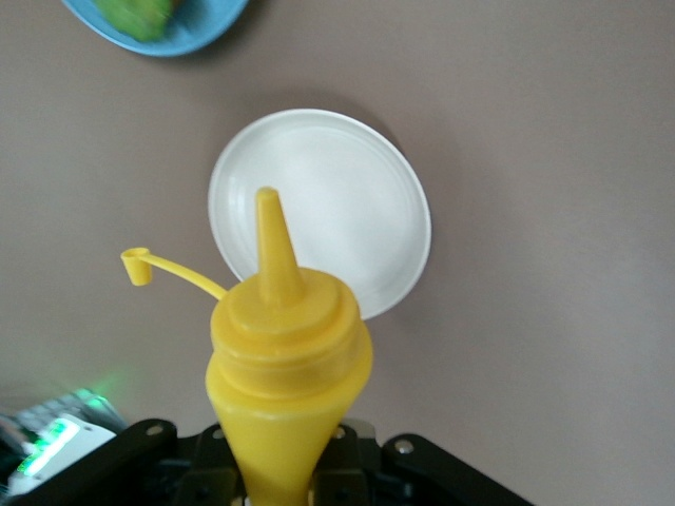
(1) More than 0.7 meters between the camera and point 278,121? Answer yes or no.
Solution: No
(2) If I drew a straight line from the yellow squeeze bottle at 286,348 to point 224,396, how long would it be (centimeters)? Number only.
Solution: 1.9
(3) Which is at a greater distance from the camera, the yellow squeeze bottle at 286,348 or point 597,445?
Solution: point 597,445
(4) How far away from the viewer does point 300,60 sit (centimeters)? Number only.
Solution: 31.9
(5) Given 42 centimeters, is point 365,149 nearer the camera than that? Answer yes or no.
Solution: Yes
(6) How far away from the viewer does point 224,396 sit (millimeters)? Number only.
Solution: 93
